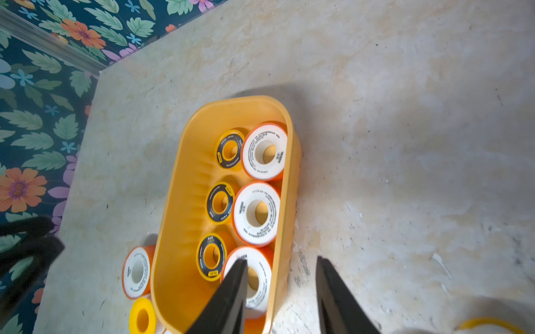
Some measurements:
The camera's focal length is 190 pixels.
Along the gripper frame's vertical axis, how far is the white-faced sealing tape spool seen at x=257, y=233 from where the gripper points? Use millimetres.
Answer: down 76mm
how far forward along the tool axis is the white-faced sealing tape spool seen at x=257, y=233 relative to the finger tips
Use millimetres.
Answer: 96mm
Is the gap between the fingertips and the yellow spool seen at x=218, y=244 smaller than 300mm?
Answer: yep
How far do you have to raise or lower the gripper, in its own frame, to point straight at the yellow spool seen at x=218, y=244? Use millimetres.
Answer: down 107mm
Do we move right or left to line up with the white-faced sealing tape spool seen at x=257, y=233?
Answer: left
